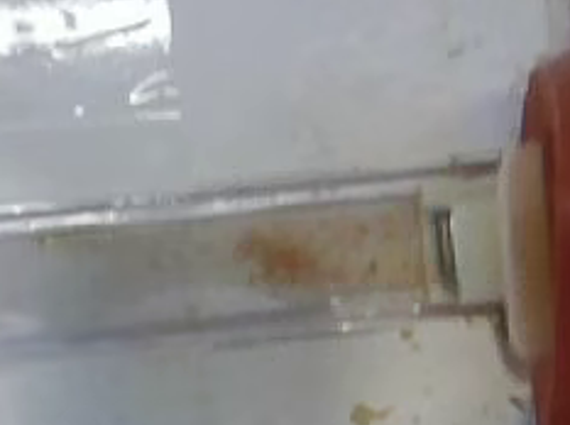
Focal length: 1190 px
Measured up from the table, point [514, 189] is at 5.9 centimetres.
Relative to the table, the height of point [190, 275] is 0.0 centimetres.
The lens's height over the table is 26.4 centimetres.
